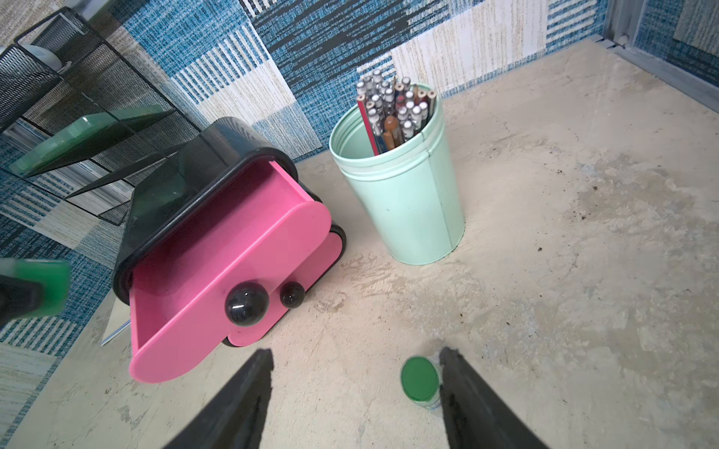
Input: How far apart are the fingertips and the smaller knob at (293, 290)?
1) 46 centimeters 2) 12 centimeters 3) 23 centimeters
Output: 3) 23 centimeters
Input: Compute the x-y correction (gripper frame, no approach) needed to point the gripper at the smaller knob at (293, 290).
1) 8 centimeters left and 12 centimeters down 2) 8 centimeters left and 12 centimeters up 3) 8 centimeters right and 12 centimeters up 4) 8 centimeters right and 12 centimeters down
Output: 1) 8 centimeters left and 12 centimeters down
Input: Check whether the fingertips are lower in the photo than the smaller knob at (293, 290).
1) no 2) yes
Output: 2) yes
